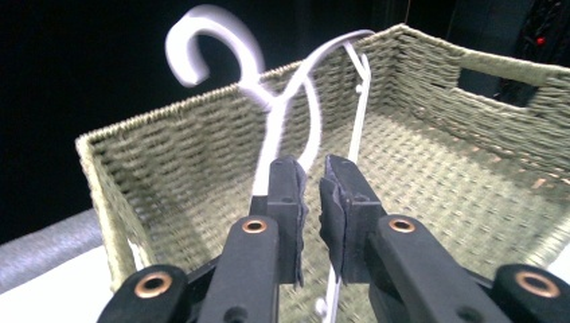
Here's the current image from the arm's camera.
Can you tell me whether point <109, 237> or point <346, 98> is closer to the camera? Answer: point <109, 237>
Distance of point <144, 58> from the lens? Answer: 834 mm
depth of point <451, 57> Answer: 336 mm
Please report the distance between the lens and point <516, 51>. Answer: 1120 mm
